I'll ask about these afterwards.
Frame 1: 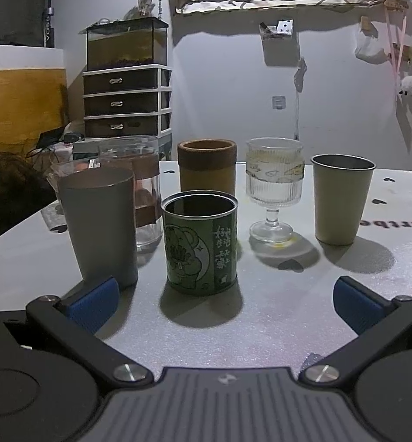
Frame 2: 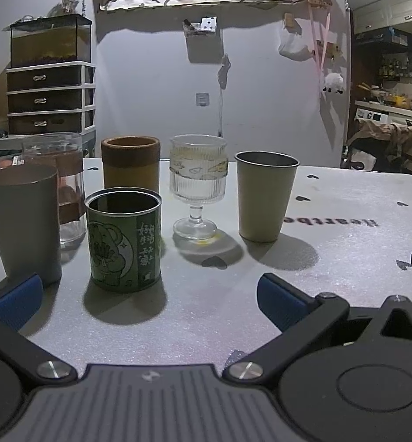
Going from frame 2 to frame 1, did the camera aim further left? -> yes
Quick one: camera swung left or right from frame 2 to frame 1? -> left
